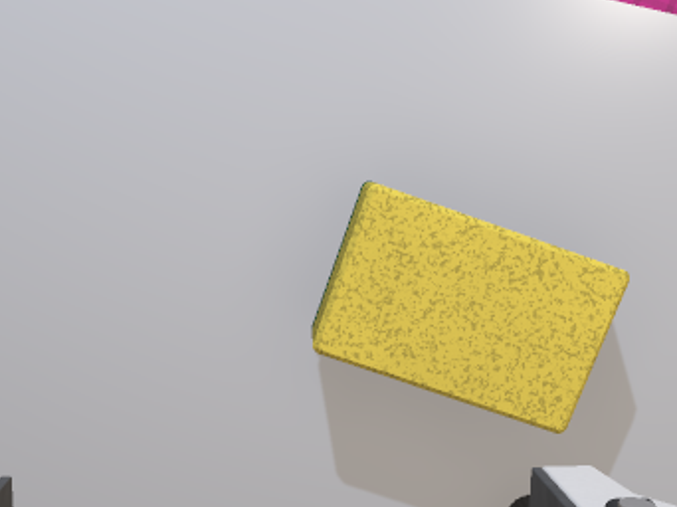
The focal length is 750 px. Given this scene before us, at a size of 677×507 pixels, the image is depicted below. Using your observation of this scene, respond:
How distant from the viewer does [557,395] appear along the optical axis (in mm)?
269

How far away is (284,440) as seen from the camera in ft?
0.98

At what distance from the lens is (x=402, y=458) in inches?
11.92

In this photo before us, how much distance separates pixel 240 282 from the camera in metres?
0.29

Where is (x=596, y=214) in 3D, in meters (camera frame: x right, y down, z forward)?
(0.099, -0.014, 0.294)

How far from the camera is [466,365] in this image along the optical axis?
26.6 centimetres

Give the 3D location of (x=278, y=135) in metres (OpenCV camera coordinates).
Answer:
(-0.023, -0.044, 0.284)

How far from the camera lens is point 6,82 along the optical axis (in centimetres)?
27.7

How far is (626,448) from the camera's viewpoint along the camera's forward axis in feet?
1.01

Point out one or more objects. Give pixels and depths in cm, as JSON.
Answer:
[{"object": "sponge", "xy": [466, 307], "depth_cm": 26.4}]

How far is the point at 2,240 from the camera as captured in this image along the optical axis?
0.932 feet
